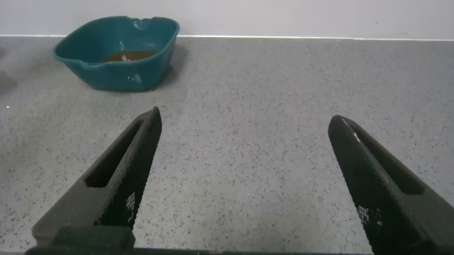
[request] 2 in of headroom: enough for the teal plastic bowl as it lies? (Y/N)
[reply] N.
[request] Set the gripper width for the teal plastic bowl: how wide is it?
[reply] ~8.1 in.
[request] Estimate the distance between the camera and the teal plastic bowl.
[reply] ~18.8 in.
